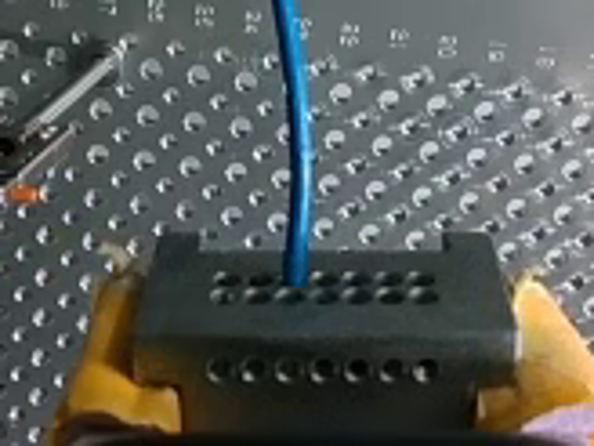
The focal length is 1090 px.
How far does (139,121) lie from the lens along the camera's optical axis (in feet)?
1.505

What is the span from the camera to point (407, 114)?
0.449 metres

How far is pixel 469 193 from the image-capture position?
461 millimetres

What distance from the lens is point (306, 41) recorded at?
44.1 centimetres

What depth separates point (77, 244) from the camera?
18.89 inches

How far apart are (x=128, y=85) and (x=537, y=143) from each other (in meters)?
0.173

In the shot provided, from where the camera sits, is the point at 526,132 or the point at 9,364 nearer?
the point at 526,132

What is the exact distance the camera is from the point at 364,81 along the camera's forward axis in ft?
1.462

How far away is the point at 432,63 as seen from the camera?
44.1cm

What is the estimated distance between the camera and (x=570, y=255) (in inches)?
18.36

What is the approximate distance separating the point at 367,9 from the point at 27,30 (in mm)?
141

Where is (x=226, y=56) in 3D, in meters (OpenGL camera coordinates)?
(-0.029, 0.069, -0.447)

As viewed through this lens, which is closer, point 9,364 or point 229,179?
point 229,179

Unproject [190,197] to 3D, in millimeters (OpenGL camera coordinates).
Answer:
(-46, 11, -469)

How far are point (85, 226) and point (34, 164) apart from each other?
16.0 centimetres

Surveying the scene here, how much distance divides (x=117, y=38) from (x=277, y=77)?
0.068 metres

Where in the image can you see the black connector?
[324,291]
